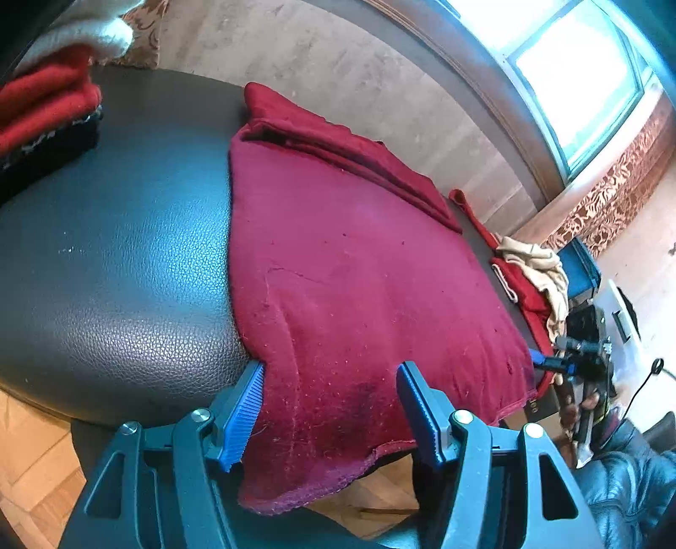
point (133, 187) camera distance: 127 millimeters
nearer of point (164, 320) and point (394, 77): Point (164, 320)
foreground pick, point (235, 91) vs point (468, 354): Point (468, 354)
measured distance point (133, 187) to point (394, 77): 588 millimeters
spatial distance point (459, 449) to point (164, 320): 133 millimeters
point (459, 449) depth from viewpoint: 62 millimeters
